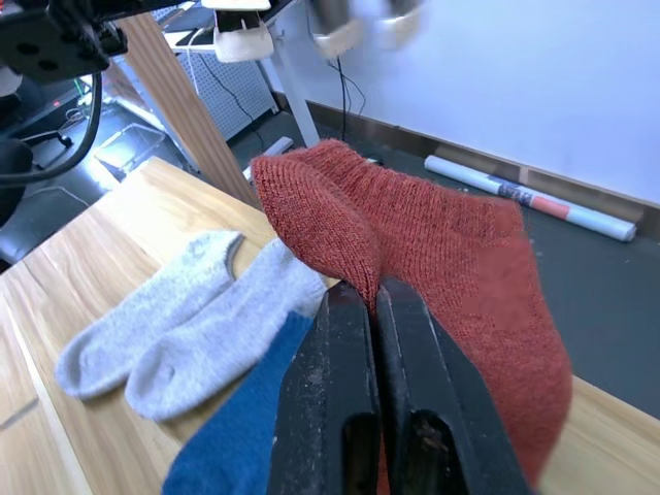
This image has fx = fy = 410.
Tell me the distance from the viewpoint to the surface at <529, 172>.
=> From where the picture was taken, the surface at <529, 172> is about 115.5 cm away.
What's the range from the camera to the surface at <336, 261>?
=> The depth of the surface at <336, 261> is 10.1 cm.
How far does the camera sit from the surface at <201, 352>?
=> The z-distance from the camera to the surface at <201, 352> is 30.5 cm.
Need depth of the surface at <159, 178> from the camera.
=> From where the picture was taken, the surface at <159, 178> is about 54.9 cm away.
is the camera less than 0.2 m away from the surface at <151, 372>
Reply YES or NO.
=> NO
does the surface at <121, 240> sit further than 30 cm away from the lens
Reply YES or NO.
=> YES
